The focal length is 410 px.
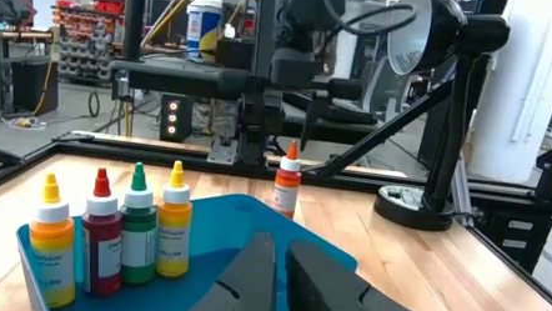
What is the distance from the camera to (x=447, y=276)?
0.545 metres

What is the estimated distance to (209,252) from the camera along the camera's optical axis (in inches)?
18.73

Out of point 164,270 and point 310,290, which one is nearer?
point 310,290

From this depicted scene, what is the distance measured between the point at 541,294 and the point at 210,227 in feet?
1.438

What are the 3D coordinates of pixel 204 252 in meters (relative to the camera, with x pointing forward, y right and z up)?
(0.471, -0.086, -0.116)

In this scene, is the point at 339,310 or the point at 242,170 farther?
the point at 242,170

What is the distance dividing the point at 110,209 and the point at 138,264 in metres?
0.069

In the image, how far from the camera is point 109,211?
365mm

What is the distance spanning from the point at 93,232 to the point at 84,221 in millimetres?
15

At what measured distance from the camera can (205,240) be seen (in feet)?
1.521

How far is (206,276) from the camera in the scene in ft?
1.424

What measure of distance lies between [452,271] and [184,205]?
1.252ft

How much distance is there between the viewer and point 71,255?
346mm

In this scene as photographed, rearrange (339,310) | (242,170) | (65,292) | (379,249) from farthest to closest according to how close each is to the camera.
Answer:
(242,170) → (379,249) → (65,292) → (339,310)

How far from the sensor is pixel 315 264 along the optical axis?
0.085m

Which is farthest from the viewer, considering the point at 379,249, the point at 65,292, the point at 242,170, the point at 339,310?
the point at 242,170

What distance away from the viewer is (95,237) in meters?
0.362

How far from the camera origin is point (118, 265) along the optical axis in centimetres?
37.9

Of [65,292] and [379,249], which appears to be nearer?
[65,292]

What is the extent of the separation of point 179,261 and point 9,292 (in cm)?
16.9

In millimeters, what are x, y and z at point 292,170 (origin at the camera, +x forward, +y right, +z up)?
(521, 20, -20)

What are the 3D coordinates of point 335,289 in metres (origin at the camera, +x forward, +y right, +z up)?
(0.073, 0.011, -0.024)

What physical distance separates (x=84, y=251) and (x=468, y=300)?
0.449 meters
